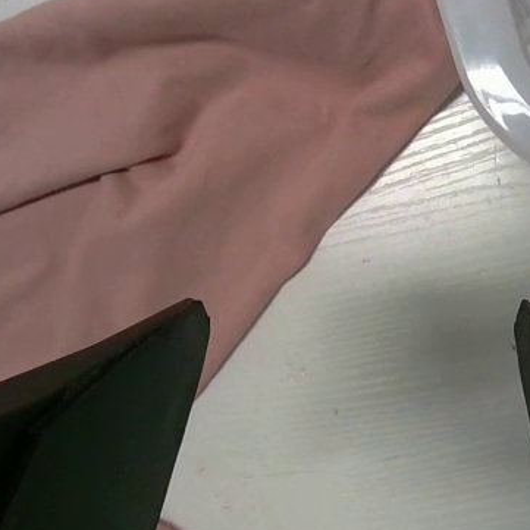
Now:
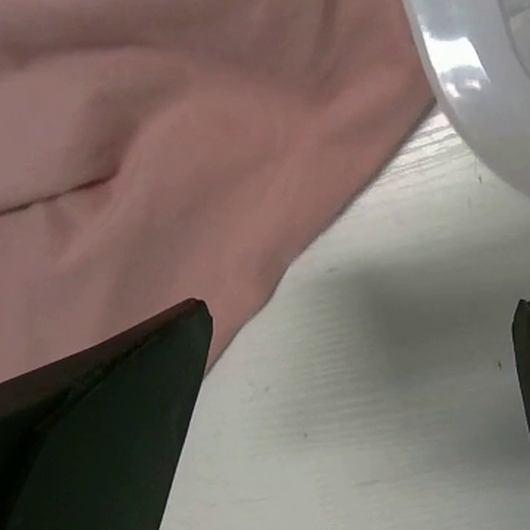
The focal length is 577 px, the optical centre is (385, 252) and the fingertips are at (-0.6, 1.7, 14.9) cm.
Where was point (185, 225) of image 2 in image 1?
[237, 193]
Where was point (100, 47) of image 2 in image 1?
[175, 41]
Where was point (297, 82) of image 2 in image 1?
[342, 67]
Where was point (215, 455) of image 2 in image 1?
[251, 427]
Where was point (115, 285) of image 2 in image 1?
[172, 247]
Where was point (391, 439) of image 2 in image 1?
[415, 417]
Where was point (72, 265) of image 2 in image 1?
[136, 225]
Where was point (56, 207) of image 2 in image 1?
[125, 177]
